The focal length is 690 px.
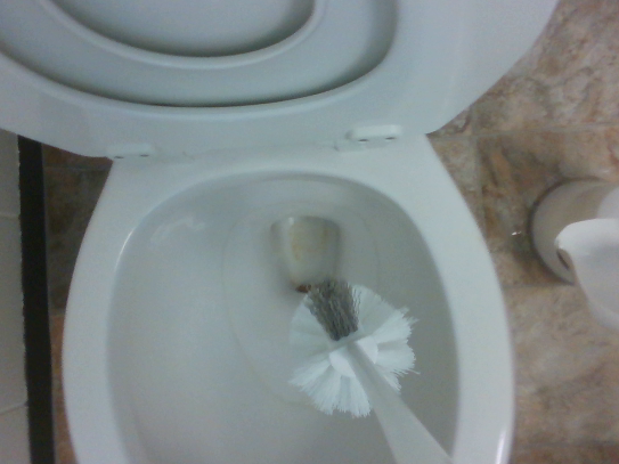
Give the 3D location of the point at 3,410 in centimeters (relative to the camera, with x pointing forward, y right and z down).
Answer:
(88.2, -38.7, 22.6)

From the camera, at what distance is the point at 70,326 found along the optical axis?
0.565m

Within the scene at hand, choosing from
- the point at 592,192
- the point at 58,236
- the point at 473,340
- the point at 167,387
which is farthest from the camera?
the point at 58,236

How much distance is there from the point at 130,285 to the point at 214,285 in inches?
4.40

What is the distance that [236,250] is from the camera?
2.350 feet

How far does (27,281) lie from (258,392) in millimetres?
423

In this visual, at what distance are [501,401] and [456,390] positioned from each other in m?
0.032

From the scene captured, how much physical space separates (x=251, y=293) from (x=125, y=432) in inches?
8.16

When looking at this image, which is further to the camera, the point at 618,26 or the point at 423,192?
the point at 618,26

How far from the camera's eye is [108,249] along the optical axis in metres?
0.571

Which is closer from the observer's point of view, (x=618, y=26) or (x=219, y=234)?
(x=219, y=234)

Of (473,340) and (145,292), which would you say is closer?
(473,340)

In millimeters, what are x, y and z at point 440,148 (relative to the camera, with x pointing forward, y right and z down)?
(902, 171, -109)

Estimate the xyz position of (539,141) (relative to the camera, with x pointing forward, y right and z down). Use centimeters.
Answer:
(89.1, 29.4, -11.5)

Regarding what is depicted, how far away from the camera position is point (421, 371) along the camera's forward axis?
1.904 ft

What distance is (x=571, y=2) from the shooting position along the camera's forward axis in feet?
2.915

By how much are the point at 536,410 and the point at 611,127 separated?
0.369m

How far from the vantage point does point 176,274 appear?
671 millimetres

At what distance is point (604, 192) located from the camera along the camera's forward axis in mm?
759

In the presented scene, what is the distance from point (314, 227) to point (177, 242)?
175 mm

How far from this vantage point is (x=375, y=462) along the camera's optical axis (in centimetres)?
60.5

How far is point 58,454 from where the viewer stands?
934 mm

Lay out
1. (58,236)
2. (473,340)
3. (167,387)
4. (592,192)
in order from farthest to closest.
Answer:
(58,236)
(592,192)
(167,387)
(473,340)
